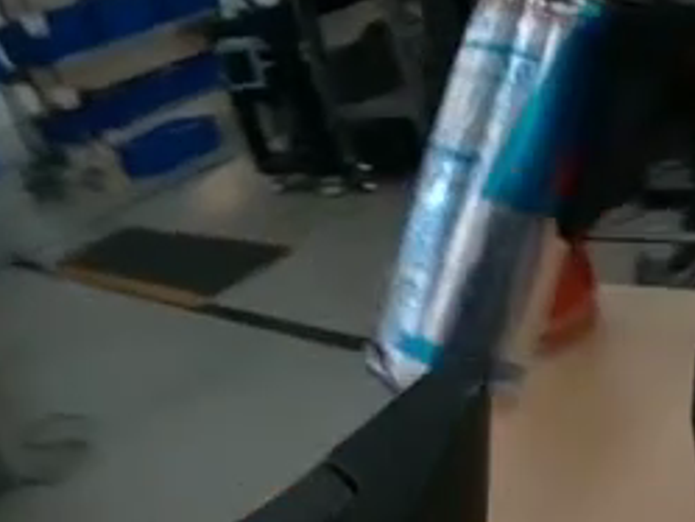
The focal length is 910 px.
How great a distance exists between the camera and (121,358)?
10.883 feet

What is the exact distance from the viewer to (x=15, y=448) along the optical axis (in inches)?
115.53

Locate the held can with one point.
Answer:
(475, 171)

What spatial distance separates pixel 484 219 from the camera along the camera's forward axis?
0.267 meters

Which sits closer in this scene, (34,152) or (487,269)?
(487,269)

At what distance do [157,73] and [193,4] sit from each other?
48.3cm

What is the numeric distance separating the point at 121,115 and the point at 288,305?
9.417 feet

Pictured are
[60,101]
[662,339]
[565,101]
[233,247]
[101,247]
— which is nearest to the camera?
[565,101]

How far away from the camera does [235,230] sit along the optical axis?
4.281 meters

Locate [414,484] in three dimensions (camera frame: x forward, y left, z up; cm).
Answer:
(7.0, -0.5, -1.7)

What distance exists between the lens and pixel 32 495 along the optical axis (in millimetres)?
2628

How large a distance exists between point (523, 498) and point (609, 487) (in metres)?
0.034

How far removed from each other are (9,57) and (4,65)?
6.0 centimetres

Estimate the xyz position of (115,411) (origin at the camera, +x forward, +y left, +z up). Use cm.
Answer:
(293.5, 68.4, -45.6)

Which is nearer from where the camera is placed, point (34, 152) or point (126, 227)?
point (126, 227)

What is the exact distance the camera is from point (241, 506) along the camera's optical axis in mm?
2243

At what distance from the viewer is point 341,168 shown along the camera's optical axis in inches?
165.13

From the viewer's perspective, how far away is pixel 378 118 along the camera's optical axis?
159.68 inches
